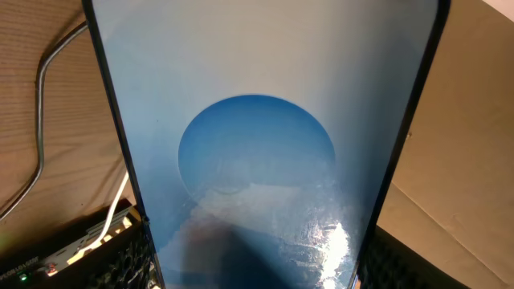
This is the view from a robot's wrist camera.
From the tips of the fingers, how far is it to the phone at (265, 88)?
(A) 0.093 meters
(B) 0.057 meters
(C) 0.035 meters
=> B
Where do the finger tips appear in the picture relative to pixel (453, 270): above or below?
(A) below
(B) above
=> B
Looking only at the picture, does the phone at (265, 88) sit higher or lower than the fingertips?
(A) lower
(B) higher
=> B
